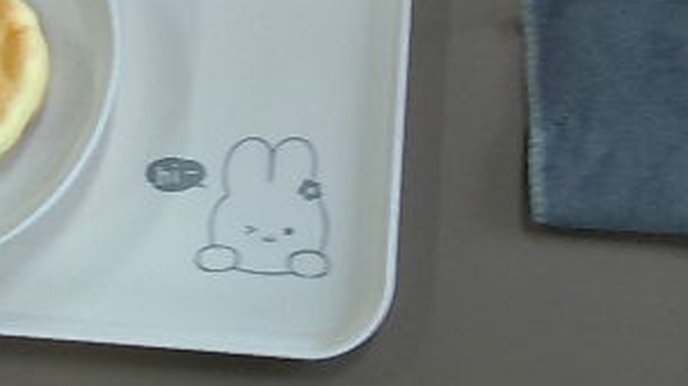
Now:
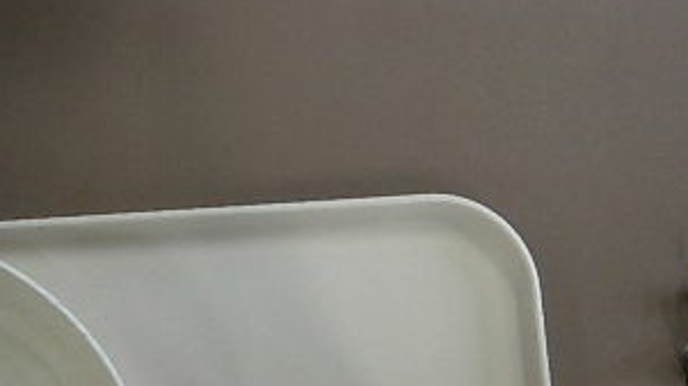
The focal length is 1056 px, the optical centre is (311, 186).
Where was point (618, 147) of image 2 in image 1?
out of view
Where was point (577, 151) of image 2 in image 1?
out of view
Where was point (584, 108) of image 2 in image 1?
out of view
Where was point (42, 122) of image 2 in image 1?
out of view
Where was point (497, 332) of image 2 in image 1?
out of view
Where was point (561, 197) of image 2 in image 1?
out of view
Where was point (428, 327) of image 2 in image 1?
out of view
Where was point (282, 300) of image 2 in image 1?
out of view
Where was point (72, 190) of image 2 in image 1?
out of view
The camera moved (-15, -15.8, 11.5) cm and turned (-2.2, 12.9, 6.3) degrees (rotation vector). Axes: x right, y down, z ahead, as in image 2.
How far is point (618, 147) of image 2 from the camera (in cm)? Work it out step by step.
Match in image 1: out of view, so can't triangulate
Estimated depth ~ 37.6 cm
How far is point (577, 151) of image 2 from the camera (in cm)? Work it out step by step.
Match in image 1: out of view, so can't triangulate
Estimated depth ~ 37.6 cm
